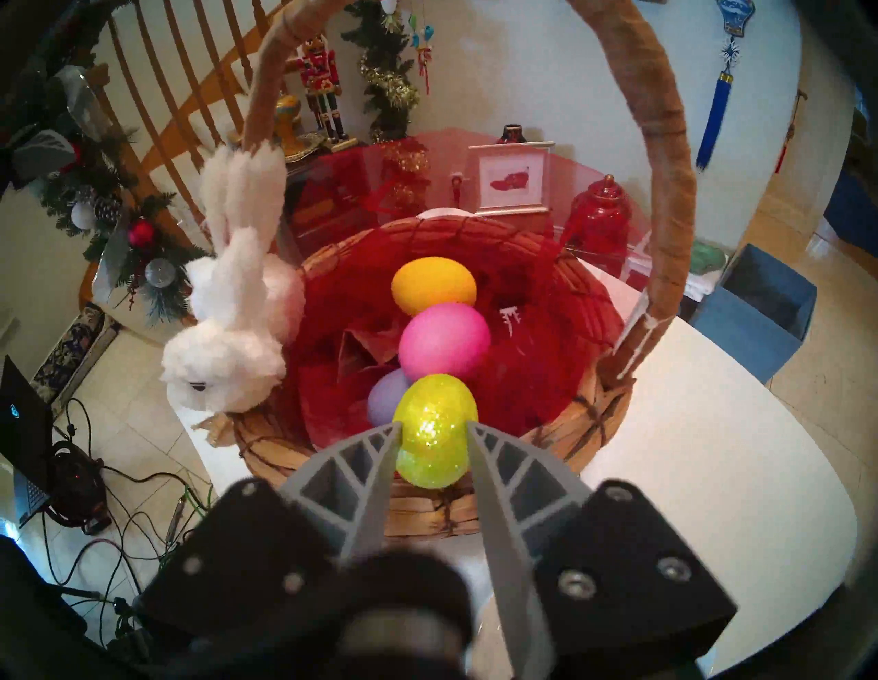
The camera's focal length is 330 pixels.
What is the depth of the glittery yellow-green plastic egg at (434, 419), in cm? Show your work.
Physical span ≈ 4.5 cm
Opposite edges: (422, 487), (443, 374)
Span in the image = √((443 - 422)² + (487 - 374)²) = 115 px
Depth = focal length × physical span / span in the image = 330 × 4.5 / 115 = 12.9 cm
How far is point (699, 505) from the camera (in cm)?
21.4
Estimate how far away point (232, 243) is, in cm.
13.7
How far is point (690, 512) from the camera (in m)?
0.212
